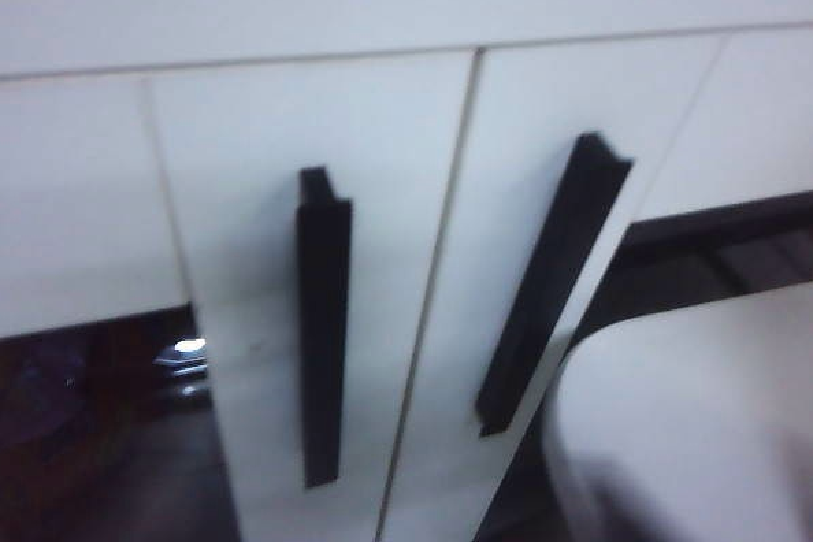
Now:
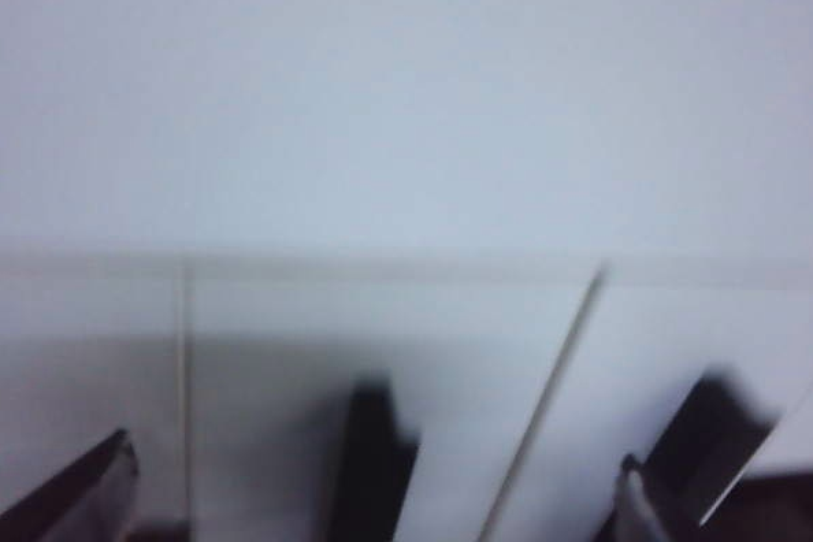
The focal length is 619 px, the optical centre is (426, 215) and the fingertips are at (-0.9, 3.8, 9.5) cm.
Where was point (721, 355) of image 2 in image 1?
[591, 124]
